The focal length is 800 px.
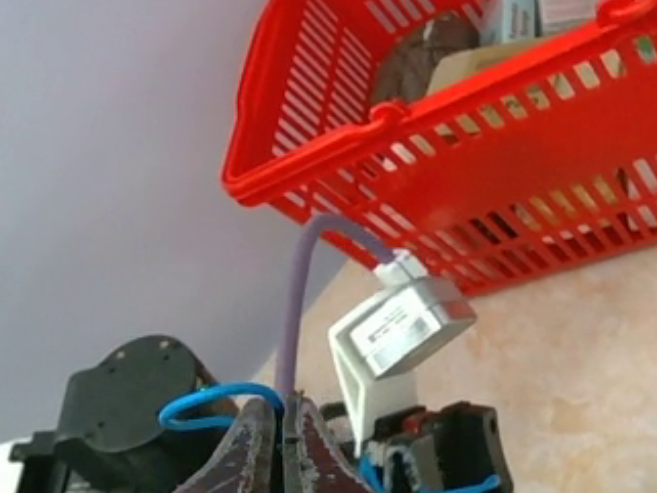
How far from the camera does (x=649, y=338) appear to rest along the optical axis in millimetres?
581

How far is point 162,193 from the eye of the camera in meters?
0.772

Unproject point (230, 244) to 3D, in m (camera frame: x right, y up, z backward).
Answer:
(-0.102, 0.001, -0.829)

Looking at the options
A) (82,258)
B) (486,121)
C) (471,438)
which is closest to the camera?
(471,438)

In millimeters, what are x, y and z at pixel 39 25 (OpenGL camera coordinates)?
(-240, 183, -669)

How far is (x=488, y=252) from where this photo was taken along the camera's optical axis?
0.637 meters

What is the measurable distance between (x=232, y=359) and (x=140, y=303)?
0.132 m

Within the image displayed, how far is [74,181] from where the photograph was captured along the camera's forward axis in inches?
28.48

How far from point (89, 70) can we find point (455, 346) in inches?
15.63

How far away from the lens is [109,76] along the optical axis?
0.713m

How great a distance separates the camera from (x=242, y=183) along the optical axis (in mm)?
569

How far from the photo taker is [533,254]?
0.639 meters

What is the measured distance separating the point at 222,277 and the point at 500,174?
0.370 metres

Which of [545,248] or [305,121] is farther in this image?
[305,121]

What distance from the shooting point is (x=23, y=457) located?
0.390m

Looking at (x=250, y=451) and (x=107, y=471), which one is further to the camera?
(x=107, y=471)

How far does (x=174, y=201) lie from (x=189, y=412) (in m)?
0.496

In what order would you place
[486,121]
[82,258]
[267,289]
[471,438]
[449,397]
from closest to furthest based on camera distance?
[471,438]
[486,121]
[449,397]
[82,258]
[267,289]

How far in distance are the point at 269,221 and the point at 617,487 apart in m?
0.446

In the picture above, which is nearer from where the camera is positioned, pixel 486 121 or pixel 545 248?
pixel 486 121

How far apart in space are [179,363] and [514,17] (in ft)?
1.524

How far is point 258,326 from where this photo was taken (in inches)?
34.61

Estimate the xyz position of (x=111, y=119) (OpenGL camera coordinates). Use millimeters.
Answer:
(-196, 113, -726)
